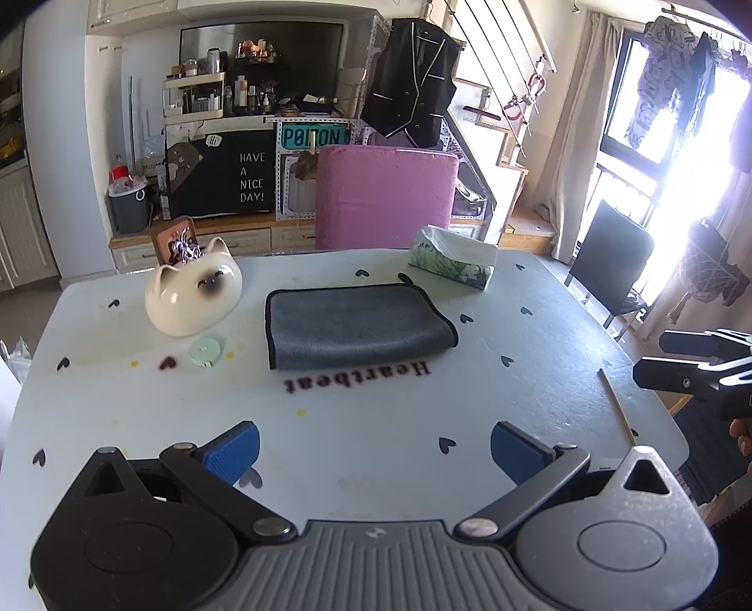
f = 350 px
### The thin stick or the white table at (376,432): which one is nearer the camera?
The white table

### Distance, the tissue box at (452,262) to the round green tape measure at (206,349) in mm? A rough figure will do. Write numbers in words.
Four hundred eighty-nine millimetres

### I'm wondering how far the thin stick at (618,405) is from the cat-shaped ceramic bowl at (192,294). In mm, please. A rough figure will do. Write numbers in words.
Seven hundred fifty-three millimetres

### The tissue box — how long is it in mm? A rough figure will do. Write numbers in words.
One hundred seventy-seven millimetres

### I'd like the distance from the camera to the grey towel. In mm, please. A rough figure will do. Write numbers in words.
Five hundred sixty-six millimetres

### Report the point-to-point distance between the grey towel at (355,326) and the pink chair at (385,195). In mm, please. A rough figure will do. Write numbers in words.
One thousand three hundred one millimetres

